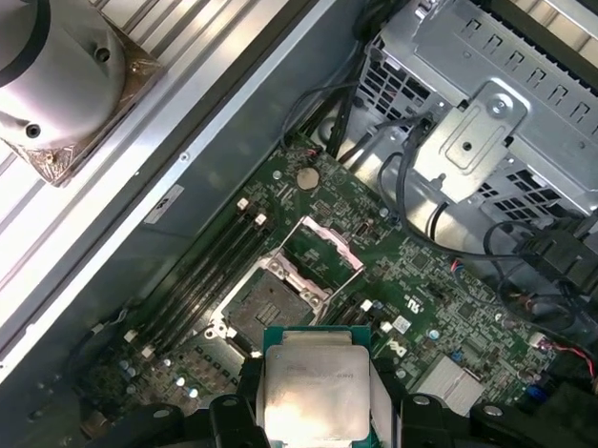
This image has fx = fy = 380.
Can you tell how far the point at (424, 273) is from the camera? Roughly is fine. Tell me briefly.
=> Maybe 0.33 m.
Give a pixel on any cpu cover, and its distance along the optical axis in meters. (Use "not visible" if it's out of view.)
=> (336, 242), 0.33 m
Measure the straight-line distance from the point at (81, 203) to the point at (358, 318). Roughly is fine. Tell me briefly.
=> 0.28 m
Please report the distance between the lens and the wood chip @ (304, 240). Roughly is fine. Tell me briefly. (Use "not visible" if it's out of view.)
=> not visible
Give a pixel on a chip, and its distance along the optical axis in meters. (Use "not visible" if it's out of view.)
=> (312, 393), 0.15 m
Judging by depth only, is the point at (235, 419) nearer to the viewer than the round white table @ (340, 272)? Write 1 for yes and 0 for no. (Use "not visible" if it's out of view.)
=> not visible
